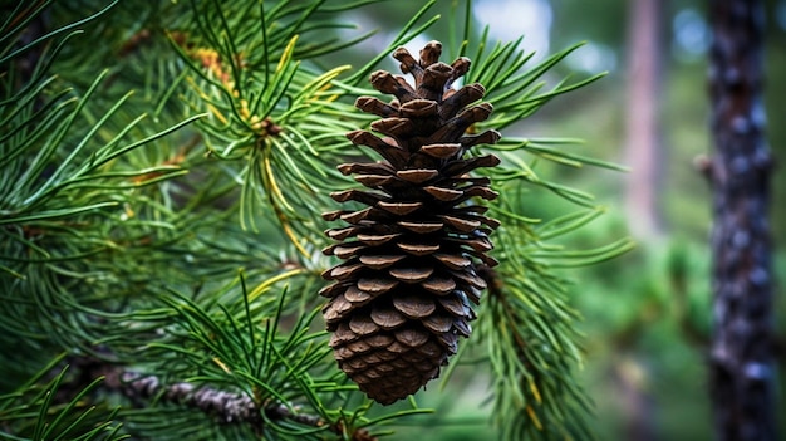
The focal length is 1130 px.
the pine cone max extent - 0.12 m
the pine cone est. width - 0.06 m
